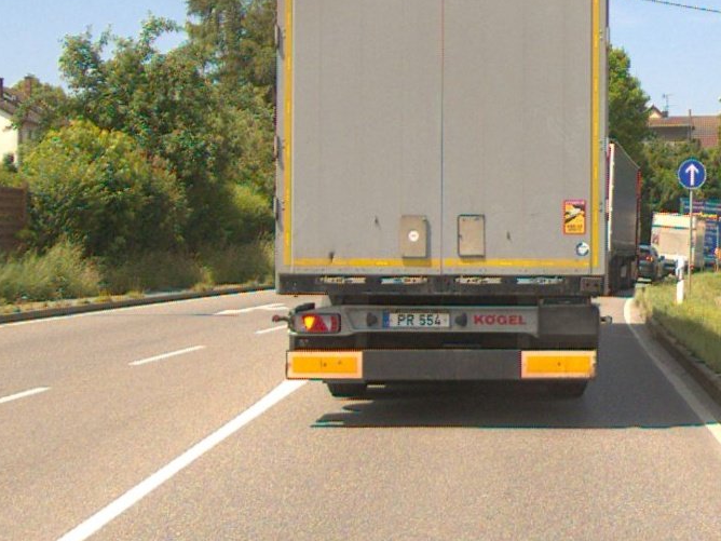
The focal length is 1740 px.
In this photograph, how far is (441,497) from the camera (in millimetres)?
9913

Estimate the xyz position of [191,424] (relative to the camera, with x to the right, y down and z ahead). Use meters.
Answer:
(-1.30, 1.14, 13.80)

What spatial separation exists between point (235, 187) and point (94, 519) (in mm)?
43704

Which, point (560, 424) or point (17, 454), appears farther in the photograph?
point (560, 424)

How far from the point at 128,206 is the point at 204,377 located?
66.1 ft

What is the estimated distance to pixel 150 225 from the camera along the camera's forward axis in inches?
1583

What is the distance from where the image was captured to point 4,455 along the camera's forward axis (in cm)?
1202

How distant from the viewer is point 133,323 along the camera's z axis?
1091 inches

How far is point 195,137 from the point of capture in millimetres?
43798

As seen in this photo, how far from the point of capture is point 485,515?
9.38 meters

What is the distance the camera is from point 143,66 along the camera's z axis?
4460 centimetres

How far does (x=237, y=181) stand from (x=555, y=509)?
44048 mm

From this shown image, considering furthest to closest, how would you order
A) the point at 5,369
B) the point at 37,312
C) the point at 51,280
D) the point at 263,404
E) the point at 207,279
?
the point at 207,279 > the point at 51,280 > the point at 37,312 > the point at 5,369 > the point at 263,404

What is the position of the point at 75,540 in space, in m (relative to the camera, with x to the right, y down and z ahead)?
(-1.39, 1.26, 8.81)

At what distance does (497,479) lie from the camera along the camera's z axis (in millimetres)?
10594

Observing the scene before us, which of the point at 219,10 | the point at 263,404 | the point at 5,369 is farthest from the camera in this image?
the point at 219,10

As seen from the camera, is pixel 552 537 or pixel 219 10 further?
pixel 219 10

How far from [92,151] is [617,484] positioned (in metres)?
27.9

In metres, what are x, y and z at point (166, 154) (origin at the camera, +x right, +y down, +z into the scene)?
(-4.72, -2.72, 43.67)

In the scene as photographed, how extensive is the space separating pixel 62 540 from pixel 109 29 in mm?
36602

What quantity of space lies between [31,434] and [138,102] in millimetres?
30707

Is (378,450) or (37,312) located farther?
(37,312)

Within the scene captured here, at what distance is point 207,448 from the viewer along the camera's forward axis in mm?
12395
